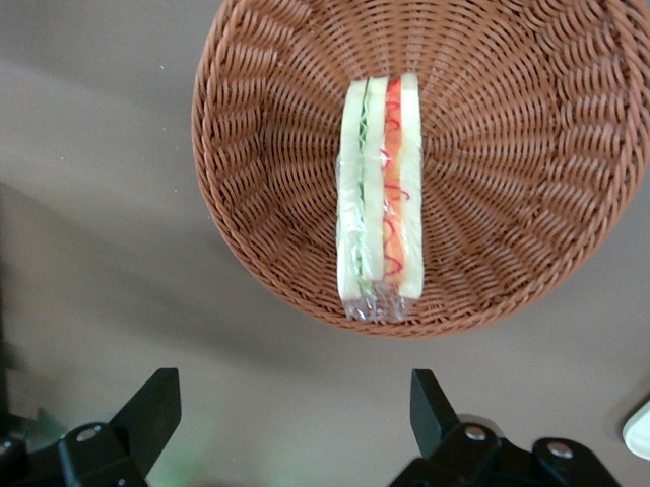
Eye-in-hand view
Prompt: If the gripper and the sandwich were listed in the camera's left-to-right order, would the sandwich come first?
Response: No.

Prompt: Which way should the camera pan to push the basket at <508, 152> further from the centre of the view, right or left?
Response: Left.

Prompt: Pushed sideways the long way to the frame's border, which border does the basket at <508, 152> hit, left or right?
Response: Left.

